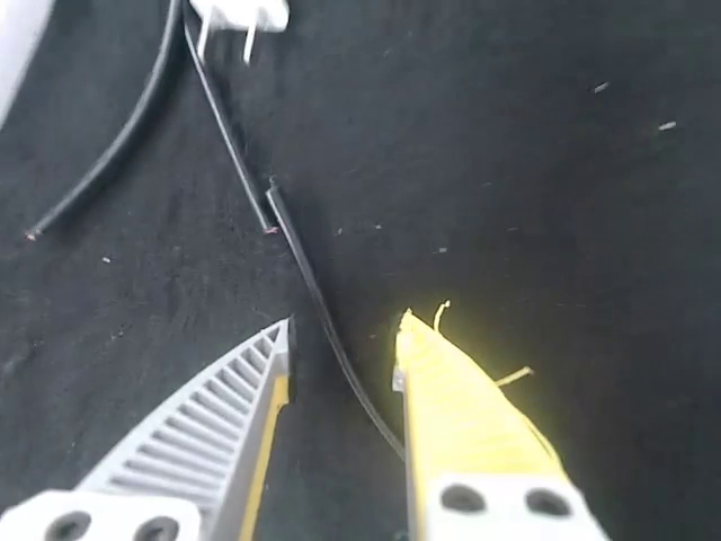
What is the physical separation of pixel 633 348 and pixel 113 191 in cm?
15.4

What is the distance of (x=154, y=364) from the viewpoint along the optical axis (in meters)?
0.138

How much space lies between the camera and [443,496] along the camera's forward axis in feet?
0.250

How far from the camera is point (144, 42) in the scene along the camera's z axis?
0.460ft

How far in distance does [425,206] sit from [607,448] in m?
0.088

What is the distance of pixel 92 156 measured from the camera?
13.8 cm

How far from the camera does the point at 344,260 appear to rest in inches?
5.65

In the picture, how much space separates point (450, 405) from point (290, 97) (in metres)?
0.093

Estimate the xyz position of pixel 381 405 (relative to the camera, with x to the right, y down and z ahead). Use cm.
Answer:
(1.0, 4.0, 14.4)

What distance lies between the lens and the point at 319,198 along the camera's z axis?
14.3cm

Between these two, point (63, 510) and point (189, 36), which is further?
point (189, 36)

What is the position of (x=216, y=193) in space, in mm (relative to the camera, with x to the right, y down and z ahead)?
(-36, -19, 141)

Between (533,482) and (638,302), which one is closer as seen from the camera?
(533,482)

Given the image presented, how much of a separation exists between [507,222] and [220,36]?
0.315ft

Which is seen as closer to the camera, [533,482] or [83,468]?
[533,482]

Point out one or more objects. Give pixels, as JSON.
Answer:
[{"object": "thin black cord", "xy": [328, 328]}, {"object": "small white plug", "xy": [237, 15]}]

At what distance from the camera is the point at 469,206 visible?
5.79 inches

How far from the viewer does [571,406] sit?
0.488ft
